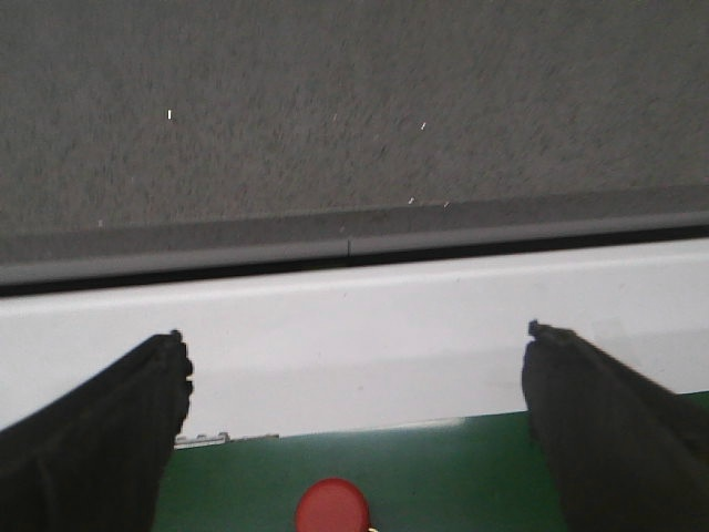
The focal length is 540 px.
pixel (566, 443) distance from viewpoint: 0.099 m
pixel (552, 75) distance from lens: 0.539 m
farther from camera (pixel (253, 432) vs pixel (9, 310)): pixel (9, 310)
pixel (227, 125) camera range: 0.501 m
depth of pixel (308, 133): 0.496 m
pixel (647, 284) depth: 0.512 m
